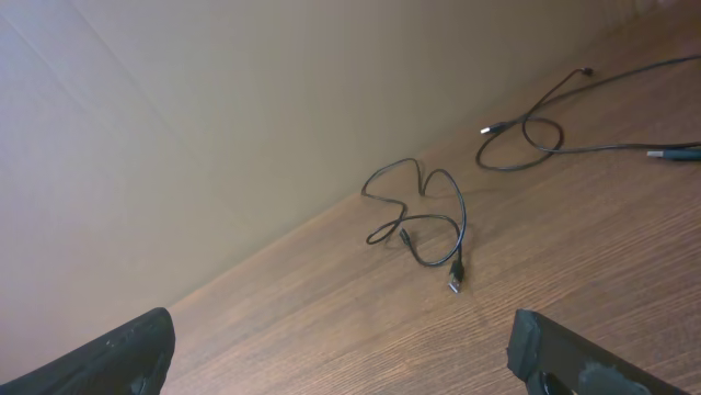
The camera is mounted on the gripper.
Question: How far is the small plug at (456,268) from me, looking through this camera? I need it in cm.
Answer: 34.4 centimeters

Question: Tell me the sideways distance I'd have to cover to line up with the small plug at (456,268). I need it in cm.
Answer: Right: 10.4 centimeters

